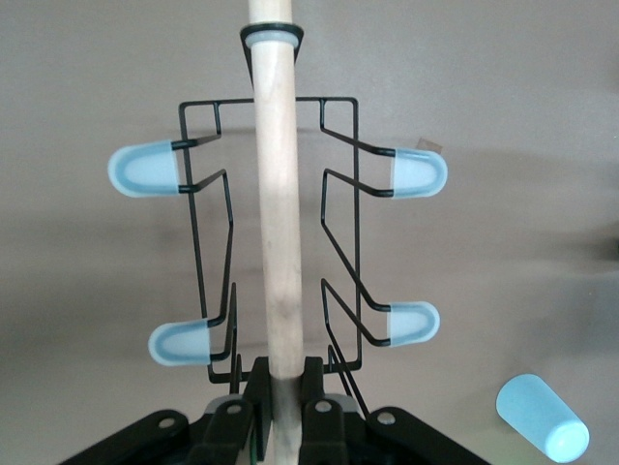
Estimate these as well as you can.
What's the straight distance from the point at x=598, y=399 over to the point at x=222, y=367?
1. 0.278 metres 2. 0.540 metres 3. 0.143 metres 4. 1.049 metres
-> 2
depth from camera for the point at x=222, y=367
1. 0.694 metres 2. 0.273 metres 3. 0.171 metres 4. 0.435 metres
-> 4
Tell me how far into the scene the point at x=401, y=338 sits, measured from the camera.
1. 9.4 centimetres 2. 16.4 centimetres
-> 2
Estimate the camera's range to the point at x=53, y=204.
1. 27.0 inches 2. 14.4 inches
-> 2
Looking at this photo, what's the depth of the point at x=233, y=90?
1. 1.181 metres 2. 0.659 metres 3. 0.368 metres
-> 3
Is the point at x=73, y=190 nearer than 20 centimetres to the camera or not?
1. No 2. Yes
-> 1
